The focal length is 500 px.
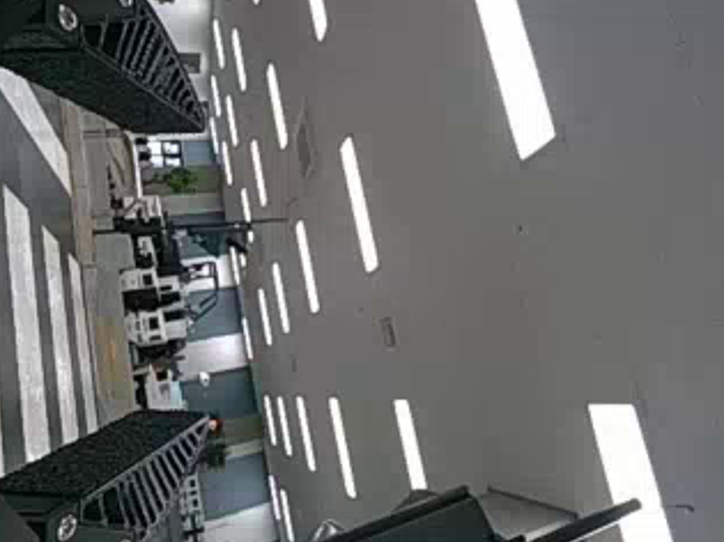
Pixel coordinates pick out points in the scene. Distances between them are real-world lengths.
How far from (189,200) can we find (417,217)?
12.035m

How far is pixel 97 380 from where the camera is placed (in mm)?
5926

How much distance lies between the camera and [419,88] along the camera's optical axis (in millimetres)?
3327

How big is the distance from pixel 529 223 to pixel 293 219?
17.149ft

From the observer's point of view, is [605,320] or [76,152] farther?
[76,152]

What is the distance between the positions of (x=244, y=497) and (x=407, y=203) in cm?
1123.8

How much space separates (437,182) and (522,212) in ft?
2.935

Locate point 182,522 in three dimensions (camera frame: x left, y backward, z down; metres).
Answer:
(4.385, -12.473, 6.193)

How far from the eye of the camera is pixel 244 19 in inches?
353.80

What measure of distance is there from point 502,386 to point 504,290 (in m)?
0.582

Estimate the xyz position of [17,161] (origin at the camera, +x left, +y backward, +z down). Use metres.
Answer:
(2.722, -4.074, -0.866)

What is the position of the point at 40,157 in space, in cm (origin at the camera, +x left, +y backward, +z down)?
(300.2, -480.4, -106.7)

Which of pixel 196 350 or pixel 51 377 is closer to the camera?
pixel 51 377

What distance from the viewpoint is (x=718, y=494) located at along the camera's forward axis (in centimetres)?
164.3

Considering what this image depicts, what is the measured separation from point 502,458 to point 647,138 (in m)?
2.022

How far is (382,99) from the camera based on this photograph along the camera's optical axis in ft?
12.800

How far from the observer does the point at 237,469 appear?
41.714 ft

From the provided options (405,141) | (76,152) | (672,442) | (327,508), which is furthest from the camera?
(327,508)

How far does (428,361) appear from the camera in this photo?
12.229ft

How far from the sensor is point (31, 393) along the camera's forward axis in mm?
3614

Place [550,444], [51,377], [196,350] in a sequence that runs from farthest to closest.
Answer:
[196,350], [51,377], [550,444]

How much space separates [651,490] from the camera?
1.910 meters

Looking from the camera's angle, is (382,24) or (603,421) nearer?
(603,421)
